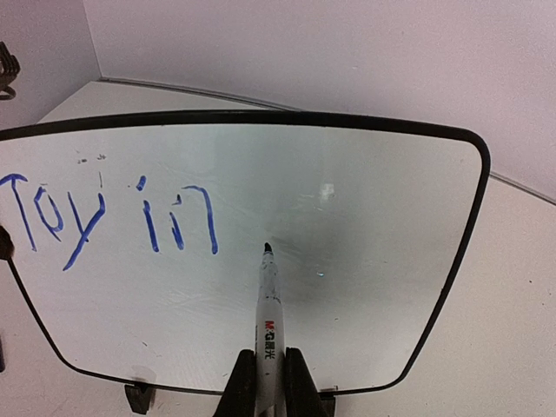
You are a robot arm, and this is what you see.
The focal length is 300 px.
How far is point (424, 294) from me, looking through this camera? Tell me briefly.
Estimated at 6.5 inches.

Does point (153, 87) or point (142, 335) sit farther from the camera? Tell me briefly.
Point (153, 87) is deeper.

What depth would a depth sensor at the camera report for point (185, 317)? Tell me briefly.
Close to 6.8 inches.

